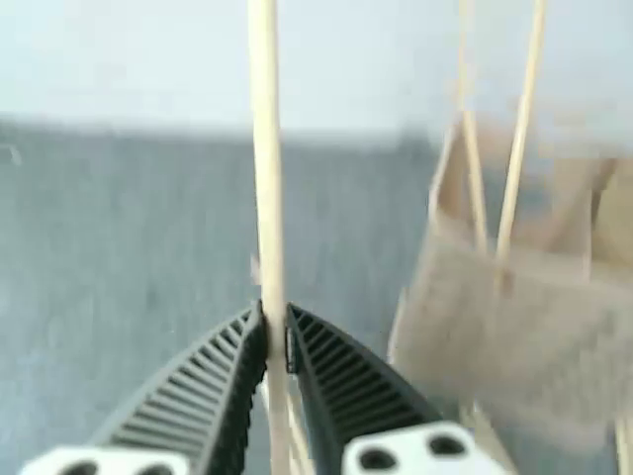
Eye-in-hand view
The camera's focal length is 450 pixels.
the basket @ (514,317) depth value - 24.0 cm
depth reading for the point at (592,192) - 40.2 cm
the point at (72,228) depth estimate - 37.9 cm
